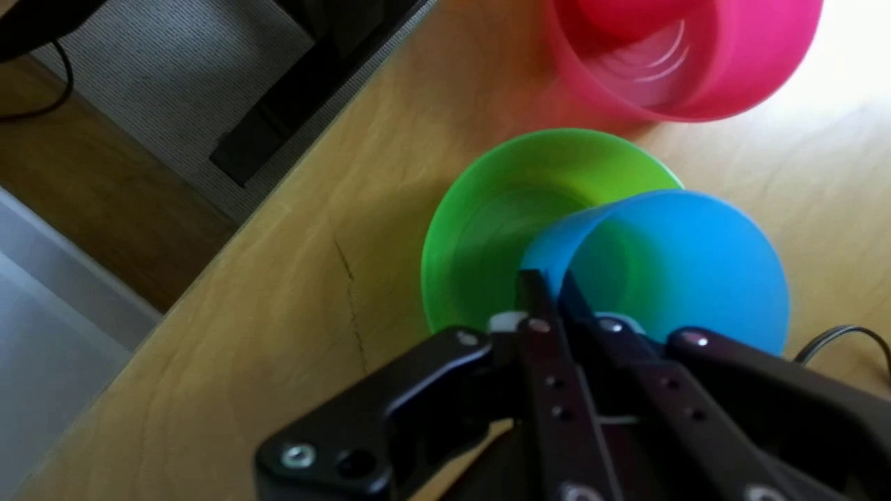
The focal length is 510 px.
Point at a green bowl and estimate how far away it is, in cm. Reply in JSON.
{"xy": [561, 171], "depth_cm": 23.3}
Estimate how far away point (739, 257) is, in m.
0.176
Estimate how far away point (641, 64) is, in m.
0.251
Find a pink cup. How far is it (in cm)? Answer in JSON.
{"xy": [694, 74], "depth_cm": 25.4}
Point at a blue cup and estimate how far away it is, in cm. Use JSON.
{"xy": [669, 258], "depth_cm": 20.5}
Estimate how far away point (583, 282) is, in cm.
23.6
